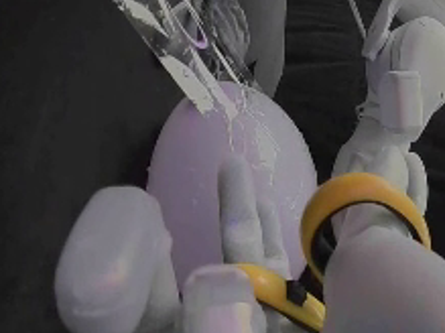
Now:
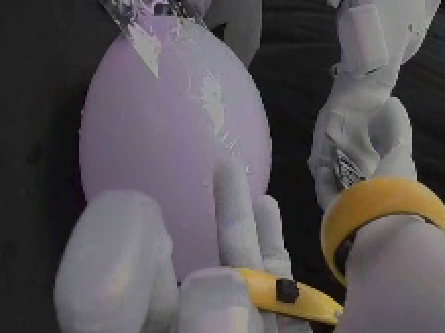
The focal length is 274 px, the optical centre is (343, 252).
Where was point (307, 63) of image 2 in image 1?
[326, 84]
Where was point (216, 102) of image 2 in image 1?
[280, 166]
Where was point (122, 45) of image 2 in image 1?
[187, 110]
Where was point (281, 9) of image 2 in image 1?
[297, 29]
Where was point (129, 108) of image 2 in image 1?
[205, 174]
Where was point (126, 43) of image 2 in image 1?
[196, 111]
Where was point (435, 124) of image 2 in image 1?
out of view
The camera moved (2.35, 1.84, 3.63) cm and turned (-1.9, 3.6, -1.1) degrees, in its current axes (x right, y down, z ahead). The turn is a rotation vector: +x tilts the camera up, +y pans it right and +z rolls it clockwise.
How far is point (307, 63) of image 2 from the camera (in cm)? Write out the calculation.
In image 1: (326, 84)
Lens distortion: too large to triangulate
Depth by eye ≈ 121.4 cm
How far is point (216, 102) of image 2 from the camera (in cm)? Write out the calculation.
In image 1: (280, 166)
Lens distortion: too large to triangulate
Depth by eye ≈ 15.4 cm
